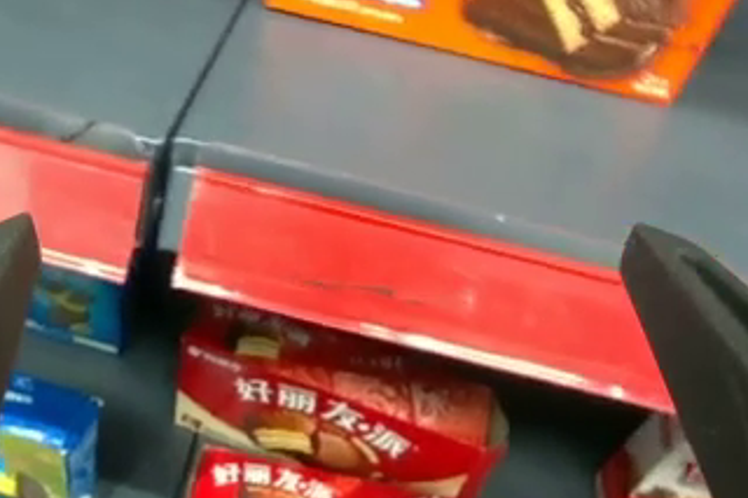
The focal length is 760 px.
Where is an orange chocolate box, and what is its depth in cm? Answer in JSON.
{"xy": [309, 393], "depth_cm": 51.0}
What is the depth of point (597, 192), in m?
0.231
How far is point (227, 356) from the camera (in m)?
0.517
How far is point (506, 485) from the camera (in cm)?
58.7
